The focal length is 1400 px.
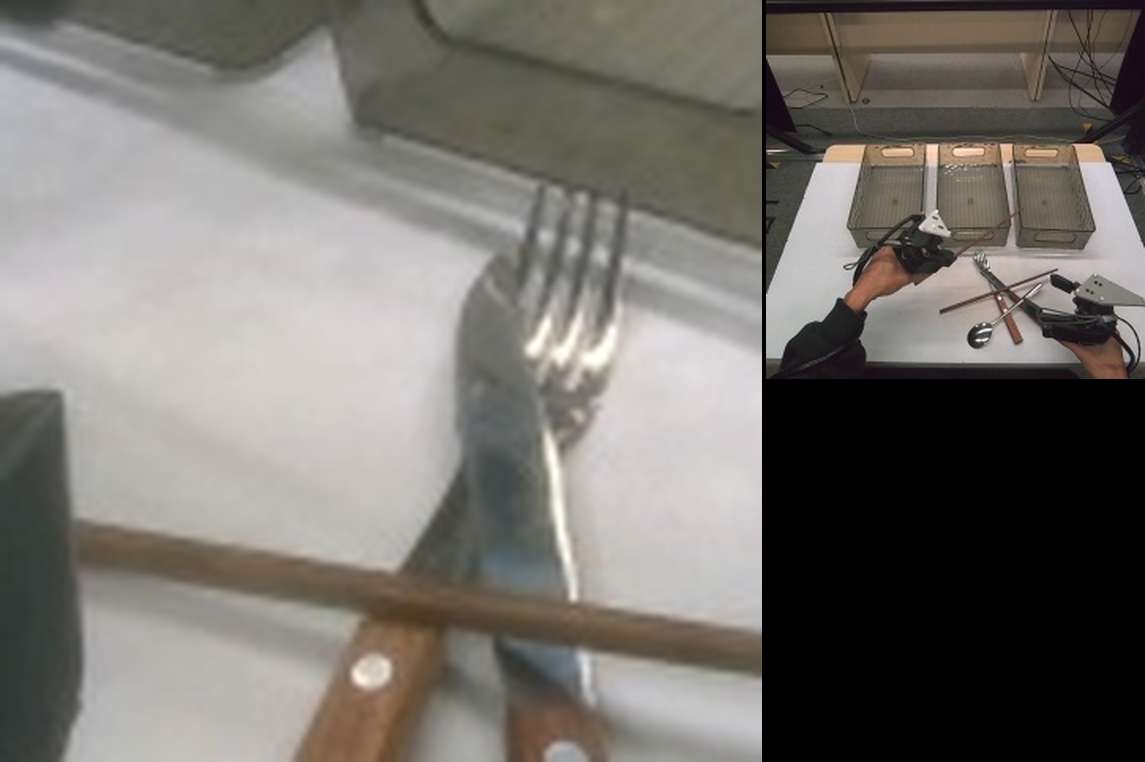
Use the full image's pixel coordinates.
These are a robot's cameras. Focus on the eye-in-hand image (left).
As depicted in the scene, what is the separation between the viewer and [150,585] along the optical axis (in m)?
0.237

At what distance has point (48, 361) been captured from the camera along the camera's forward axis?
288mm

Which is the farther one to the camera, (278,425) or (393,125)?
(393,125)

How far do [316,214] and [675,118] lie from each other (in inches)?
3.38

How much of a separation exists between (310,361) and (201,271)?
0.042 metres

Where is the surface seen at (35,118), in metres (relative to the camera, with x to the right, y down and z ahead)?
(-0.089, -0.068, 0.365)

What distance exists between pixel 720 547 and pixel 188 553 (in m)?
0.087

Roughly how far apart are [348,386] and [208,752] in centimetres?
8.0

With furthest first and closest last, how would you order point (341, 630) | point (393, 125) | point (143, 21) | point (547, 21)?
point (143, 21) → point (393, 125) → point (547, 21) → point (341, 630)

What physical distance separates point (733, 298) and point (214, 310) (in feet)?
0.345

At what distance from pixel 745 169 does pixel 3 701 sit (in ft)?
0.682

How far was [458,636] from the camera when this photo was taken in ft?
0.708

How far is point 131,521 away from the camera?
0.249m

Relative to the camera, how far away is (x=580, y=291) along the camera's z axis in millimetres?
275

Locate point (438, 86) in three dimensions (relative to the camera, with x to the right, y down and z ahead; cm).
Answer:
(1.3, -6.4, 30.4)

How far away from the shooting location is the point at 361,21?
0.309 m

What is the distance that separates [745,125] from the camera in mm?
254

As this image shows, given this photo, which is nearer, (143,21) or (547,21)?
(547,21)

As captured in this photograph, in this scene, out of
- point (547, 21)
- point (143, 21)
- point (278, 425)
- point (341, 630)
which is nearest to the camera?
point (341, 630)

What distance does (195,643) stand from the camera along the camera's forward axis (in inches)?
8.89

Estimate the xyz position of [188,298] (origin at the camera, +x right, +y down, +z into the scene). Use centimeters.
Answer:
(-4.0, -1.8, 29.6)

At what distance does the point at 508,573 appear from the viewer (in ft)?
0.698
